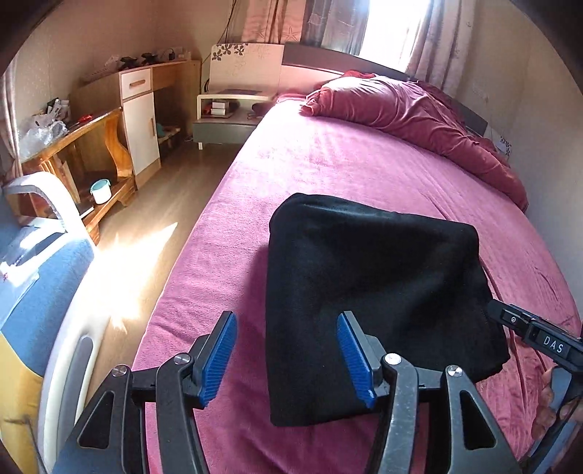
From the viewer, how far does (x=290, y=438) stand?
0.495ft

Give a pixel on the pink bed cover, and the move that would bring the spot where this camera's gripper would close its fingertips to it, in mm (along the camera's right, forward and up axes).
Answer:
[328, 160], offset (103, 380, 264)

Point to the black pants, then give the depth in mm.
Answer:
(368, 292), 194 mm

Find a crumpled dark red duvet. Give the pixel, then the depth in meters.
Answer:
(419, 113), 0.792 meters

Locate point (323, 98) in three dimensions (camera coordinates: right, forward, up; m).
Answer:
(0.162, 0.805, 0.685)

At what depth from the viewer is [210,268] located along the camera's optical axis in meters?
0.277

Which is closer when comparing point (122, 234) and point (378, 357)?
point (378, 357)

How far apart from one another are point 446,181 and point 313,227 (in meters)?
0.684

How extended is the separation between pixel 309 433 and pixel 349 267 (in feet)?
0.536

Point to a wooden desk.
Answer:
[91,146]

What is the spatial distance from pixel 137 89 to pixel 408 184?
1347 millimetres

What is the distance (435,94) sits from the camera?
1.081 m

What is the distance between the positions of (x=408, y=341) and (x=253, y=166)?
439 millimetres

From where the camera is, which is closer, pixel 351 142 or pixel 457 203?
pixel 457 203

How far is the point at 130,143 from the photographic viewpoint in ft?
2.904

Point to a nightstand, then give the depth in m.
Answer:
[226, 117], 1.321 m

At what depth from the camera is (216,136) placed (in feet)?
4.418

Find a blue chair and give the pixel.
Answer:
(33,284)

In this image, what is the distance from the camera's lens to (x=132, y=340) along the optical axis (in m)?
0.574

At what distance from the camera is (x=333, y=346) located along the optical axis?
15.6 centimetres

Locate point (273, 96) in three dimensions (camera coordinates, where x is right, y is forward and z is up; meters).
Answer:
(-0.087, 1.252, 1.071)

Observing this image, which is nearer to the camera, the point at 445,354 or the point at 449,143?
the point at 445,354

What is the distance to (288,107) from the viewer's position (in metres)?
0.928
